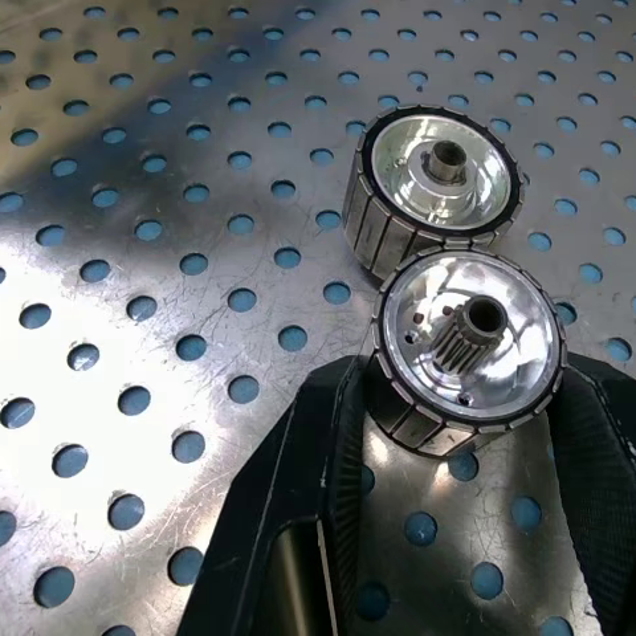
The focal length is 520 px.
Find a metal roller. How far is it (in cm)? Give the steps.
Position in the image: (433, 179)
Edge pixels: (343, 207), (510, 155)
Apparent size = sqrt((510 - 343)**2 + (207 - 155)**2) = 175 px
Real size ~ 3.7 cm
Depth = focal length * real size / apparent size = 520 * 3.7 / 175 = 11.0 cm
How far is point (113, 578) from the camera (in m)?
0.087
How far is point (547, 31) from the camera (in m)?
0.178
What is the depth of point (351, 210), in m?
0.111
